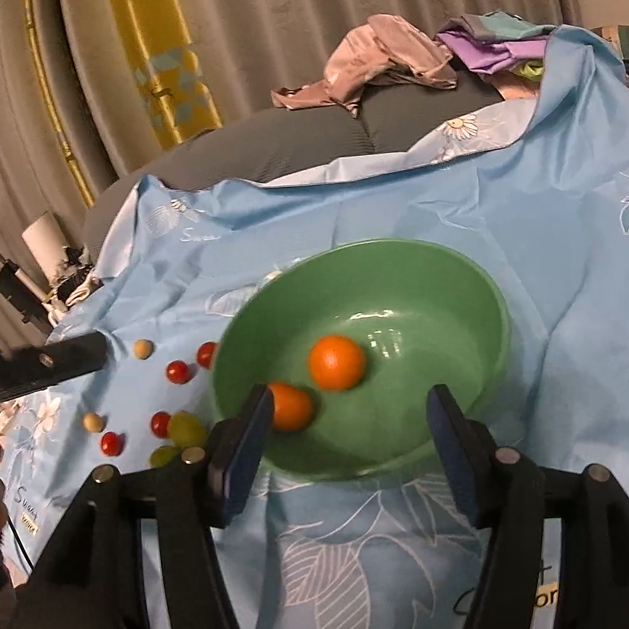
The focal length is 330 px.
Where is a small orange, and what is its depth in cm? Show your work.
Position in the image: (335, 360)
Edge pixels: (308, 363), (365, 363)
Span in pixels = 365 − 308 = 57 px
Actual span ≈ 4.6 cm
Distance from the camera = focal length × actual span ÷ span in pixels = 330 × 4.6 ÷ 57 = 26.6 cm
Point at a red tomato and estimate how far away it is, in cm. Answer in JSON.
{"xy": [160, 418], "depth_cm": 26.6}
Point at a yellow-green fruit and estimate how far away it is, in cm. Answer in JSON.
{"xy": [187, 432], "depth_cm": 23.9}
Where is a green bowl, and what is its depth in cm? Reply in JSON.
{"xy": [427, 317], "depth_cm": 28.5}
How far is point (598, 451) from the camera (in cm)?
16.1
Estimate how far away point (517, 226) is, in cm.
38.6
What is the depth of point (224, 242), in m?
0.571
